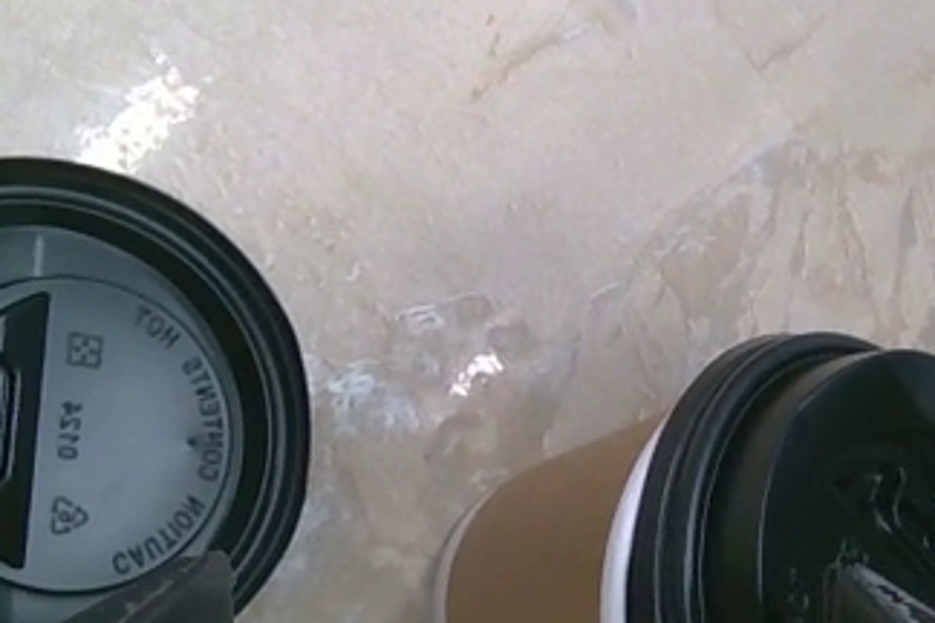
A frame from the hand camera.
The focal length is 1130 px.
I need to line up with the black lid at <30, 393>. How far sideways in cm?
left: 9.1

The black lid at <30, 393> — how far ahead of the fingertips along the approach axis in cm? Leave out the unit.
5.5

